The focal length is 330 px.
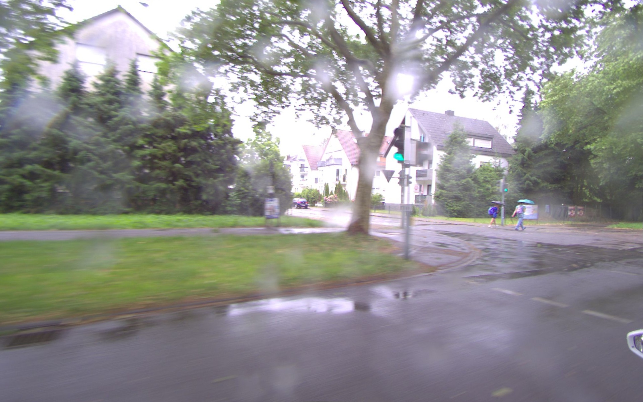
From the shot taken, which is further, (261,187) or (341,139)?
(341,139)

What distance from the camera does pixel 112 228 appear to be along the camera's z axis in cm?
1101

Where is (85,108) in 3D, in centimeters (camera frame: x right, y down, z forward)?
(-1424, -544, 1968)

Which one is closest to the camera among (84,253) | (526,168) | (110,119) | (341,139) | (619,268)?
(84,253)

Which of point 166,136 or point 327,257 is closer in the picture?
point 327,257

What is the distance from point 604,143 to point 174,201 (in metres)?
32.3

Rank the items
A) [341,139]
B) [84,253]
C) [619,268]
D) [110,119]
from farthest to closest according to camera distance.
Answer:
[341,139]
[110,119]
[619,268]
[84,253]

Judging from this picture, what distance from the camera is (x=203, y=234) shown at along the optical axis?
9.71 meters

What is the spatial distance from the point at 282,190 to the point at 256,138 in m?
20.6

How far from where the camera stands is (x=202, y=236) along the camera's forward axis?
30.0 feet

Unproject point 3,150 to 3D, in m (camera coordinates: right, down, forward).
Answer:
(-17.45, -2.77, 17.98)

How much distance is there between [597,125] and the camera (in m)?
33.3

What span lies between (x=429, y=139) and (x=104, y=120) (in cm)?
3022

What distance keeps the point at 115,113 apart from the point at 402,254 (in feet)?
66.8

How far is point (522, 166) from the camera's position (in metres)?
35.5

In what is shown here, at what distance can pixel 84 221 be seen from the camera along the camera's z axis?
1252 centimetres

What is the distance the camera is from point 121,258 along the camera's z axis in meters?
6.26

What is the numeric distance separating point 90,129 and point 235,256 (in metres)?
18.0

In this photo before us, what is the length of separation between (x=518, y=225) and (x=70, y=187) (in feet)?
87.4

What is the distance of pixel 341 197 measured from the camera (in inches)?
1906

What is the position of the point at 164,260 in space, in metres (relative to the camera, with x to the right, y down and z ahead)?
(-3.04, 1.04, 6.31)

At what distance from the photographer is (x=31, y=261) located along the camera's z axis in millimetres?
5795
